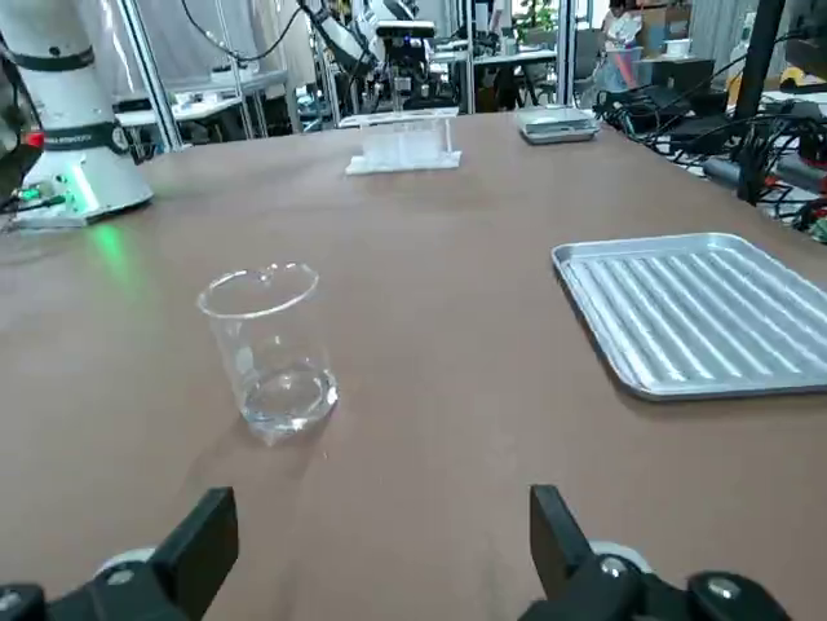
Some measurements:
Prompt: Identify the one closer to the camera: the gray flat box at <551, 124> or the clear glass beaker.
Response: The clear glass beaker

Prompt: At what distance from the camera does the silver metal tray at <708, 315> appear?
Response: Around 416 mm

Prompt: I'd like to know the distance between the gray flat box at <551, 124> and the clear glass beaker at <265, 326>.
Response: Around 951 mm

